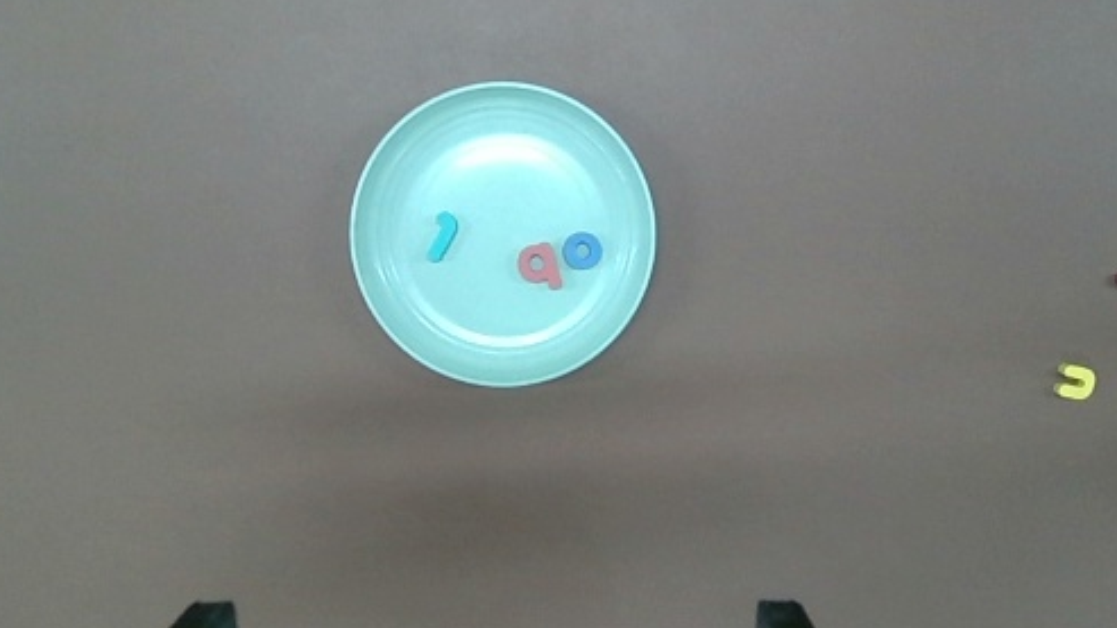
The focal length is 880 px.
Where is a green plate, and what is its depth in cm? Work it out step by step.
Position in the image: (499, 209)
Edge pixels: (502, 82), (502, 386)
Size in pixels = 386 - 82 = 304 px
Real size: about 19.7 cm
Distance = focal length * real size / size in pixels = 880 * 19.7 / 304 = 57.0 cm
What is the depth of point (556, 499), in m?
0.619
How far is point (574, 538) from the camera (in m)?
0.623
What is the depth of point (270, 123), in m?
0.581
